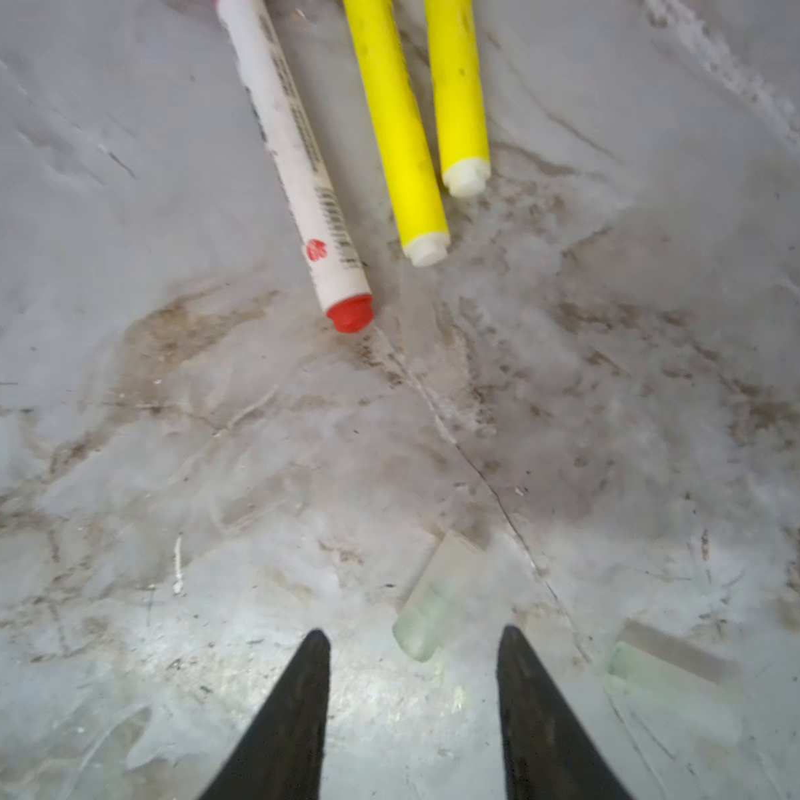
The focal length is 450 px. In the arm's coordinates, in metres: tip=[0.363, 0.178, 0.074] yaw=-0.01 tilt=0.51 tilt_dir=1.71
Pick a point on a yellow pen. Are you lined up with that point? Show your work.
Yellow pen: at (381, 59)
Going straight down, the gripper lands at: (422, 563)
Offset right in the picture ≈ -0.011 m
Offset up in the picture ≈ 0.150 m
Picture right, in the arm's axes = (cos(yaw), sin(yaw)) = (cos(-0.01), sin(-0.01)) = (1.000, -0.010)
Picture up, in the arm's axes = (-sin(yaw), cos(yaw)) = (0.010, 1.000)
Move = offset right × picture right + offset up × picture up = -0.011 × (1.000, -0.010) + 0.150 × (0.010, 1.000) = (-0.009, 0.150) m
Target = tip + move = (0.363, 0.178) + (-0.009, 0.150) = (0.354, 0.328) m
Length of the move = √((-0.009)² + 0.150²) = 0.150 m
Lined up (within 0.02 m)? 0.150 ≥ 0.02, so no
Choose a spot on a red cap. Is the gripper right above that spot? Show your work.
Red cap: at (350, 312)
Going straight down, the gripper lands at: (422, 563)
Offset right in the picture ≈ -0.022 m
Offset up in the picture ≈ 0.077 m
Picture right, in the arm's axes = (cos(yaw), sin(yaw)) = (cos(-0.01), sin(-0.01)) = (1.000, -0.010)
Picture up, in the arm's axes = (-sin(yaw), cos(yaw)) = (0.010, 1.000)
Move = offset right × picture right + offset up × picture up = -0.022 × (1.000, -0.010) + 0.077 × (0.010, 1.000) = (-0.021, 0.077) m
Target = tip + move = (0.363, 0.178) + (-0.021, 0.077) = (0.342, 0.255) m
Length of the move = √((-0.021)² + 0.077²) = 0.080 m
Lined up (within 0.02 m)? 0.080 ≥ 0.02, so no
